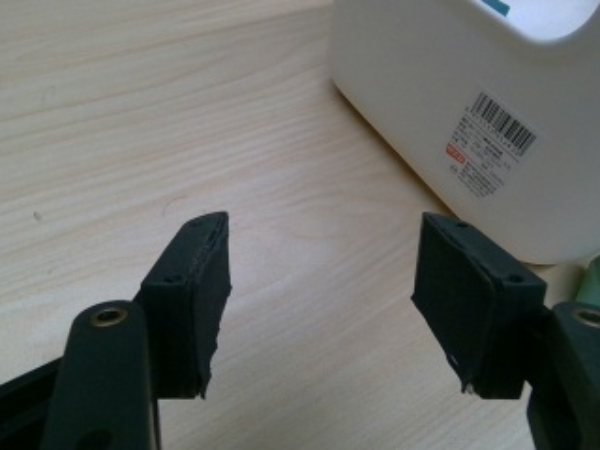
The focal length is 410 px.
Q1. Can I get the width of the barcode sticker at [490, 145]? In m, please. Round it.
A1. roughly 0.03 metres

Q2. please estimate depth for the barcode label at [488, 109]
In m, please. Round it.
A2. roughly 0.14 metres

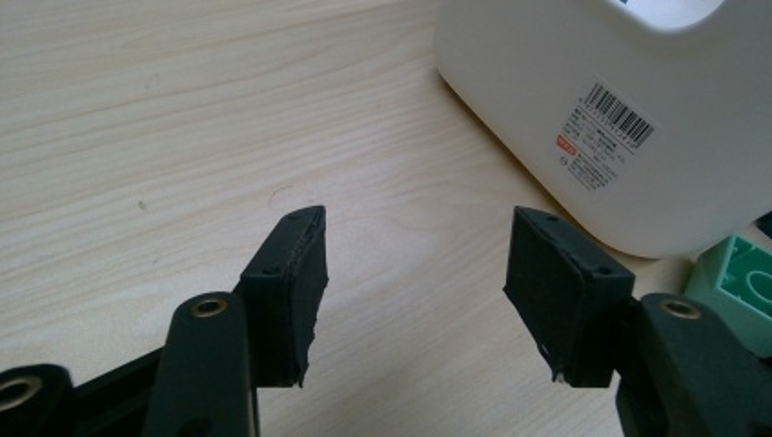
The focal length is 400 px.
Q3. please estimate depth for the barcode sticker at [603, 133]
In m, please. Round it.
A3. roughly 0.14 metres

